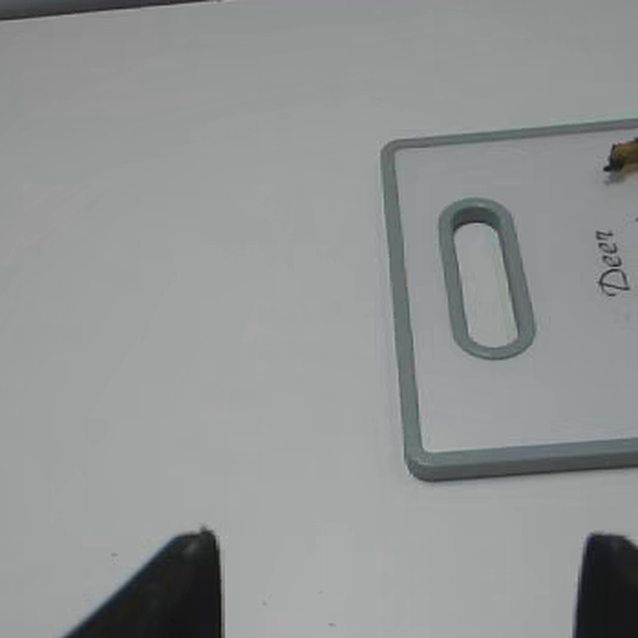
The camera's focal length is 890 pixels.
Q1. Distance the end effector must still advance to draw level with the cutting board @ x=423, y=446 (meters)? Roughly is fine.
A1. 0.26 meters

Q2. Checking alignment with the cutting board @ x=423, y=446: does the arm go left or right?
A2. right

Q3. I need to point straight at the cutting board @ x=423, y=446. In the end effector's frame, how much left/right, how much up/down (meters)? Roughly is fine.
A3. right: 0.02 meters, down: 0.10 meters

